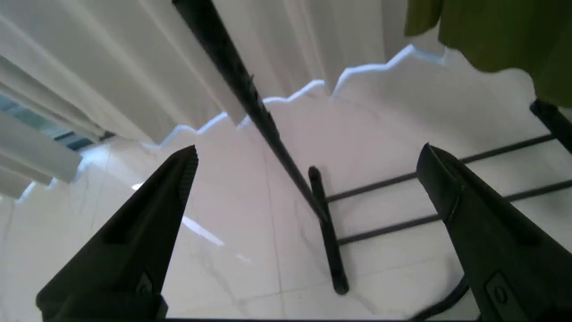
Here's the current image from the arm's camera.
point column 340, row 147 camera depth (centimeters) = 104.1
farther target (point column 314, row 282, point column 414, row 62) = point column 414, row 62
point column 290, row 26 range from camera (centimeters) = 99.8
larger camera distance point column 281, row 68 or point column 45, row 202 = point column 45, row 202
camera depth of point column 391, row 72 (centimeters) = 113.7
